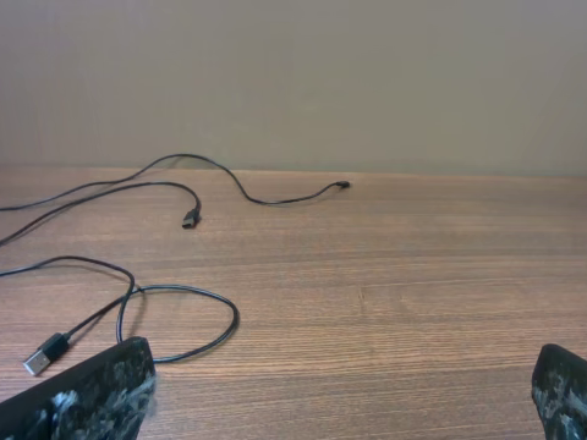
The left-right offset of the small plug at pixel (48, 353) with respect to the end effector is 22cm left.
The forward distance from the fingertips along the gripper's axis to the small plug at pixel (48, 353) is 14cm.
